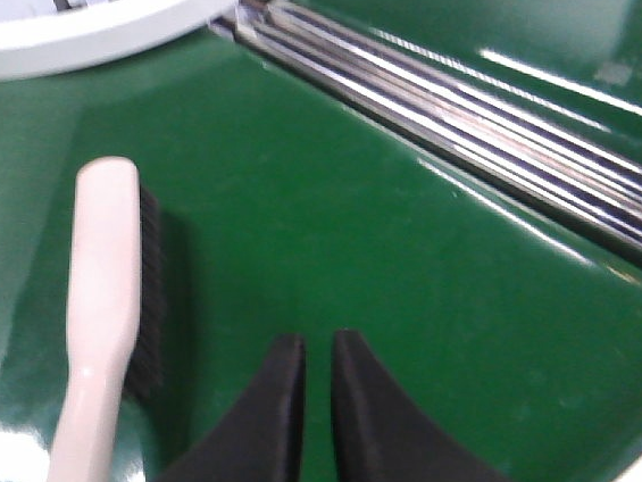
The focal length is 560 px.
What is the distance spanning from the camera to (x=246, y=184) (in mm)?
413

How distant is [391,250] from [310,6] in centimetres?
32.1

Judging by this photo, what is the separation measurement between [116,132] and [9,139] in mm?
88

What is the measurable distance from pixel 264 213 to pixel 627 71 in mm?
325

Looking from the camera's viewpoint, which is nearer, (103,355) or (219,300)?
(103,355)

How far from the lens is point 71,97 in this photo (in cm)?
48.8

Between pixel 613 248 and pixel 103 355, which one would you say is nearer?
pixel 103 355

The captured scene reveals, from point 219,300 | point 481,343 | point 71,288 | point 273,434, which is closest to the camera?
point 273,434

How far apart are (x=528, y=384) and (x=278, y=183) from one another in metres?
0.213

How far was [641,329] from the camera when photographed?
0.321 meters

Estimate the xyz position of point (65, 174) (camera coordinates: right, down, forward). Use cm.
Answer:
(-19.6, -5.1, 43.1)

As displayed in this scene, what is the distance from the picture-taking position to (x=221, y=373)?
1.069ft

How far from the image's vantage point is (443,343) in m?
0.324

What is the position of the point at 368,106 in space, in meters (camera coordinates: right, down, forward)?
(0.040, -0.111, 0.462)

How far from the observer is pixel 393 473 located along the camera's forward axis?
0.085 m

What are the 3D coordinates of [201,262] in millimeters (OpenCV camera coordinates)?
(-79, 14, 372)

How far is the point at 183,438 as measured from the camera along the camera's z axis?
1.009ft

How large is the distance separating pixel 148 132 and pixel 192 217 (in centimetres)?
10.5

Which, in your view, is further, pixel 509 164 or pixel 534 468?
pixel 509 164

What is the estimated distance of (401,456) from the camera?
3.46 inches

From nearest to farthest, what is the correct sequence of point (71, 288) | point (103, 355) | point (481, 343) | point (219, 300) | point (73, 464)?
point (73, 464) → point (103, 355) → point (71, 288) → point (481, 343) → point (219, 300)

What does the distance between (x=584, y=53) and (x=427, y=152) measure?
18.5 cm

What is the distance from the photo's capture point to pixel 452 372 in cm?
31.4
